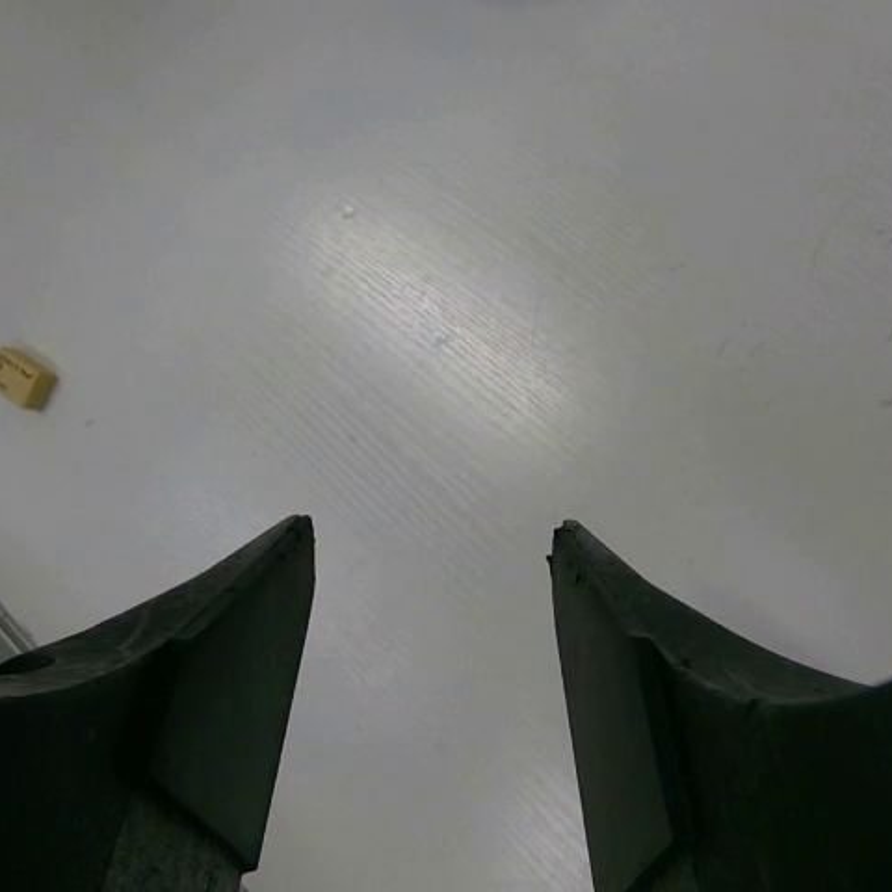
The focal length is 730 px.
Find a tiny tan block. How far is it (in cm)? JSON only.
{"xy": [19, 376], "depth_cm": 38.0}
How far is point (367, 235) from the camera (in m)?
0.342
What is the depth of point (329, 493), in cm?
33.8
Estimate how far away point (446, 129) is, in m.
0.335
